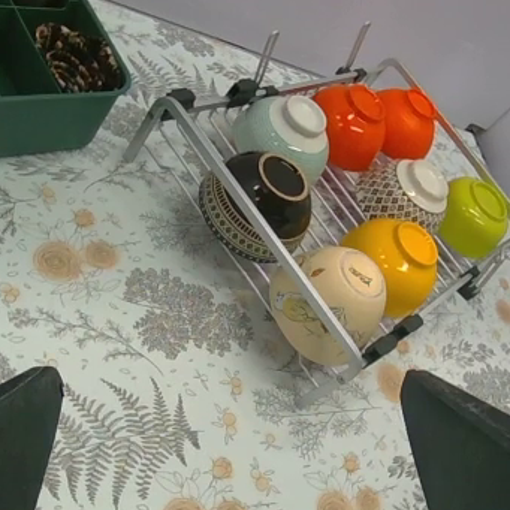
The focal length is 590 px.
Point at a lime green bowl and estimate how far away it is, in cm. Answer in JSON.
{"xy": [474, 226], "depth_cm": 70.1}
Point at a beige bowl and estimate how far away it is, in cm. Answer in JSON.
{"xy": [344, 275], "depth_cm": 49.9}
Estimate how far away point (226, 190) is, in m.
0.52
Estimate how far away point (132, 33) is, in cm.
68.0
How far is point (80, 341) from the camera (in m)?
0.47
